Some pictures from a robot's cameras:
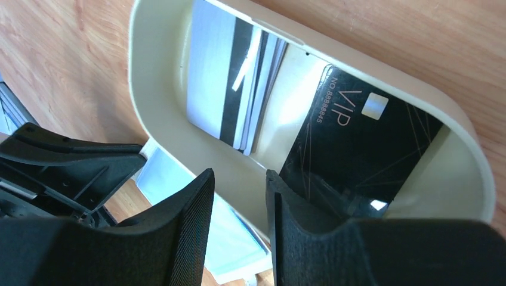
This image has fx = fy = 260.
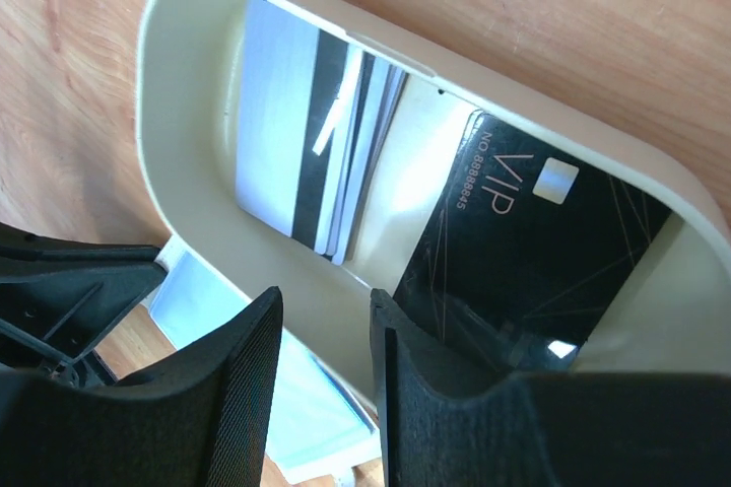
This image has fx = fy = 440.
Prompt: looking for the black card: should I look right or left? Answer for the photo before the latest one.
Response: right

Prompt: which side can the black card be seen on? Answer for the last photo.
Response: right

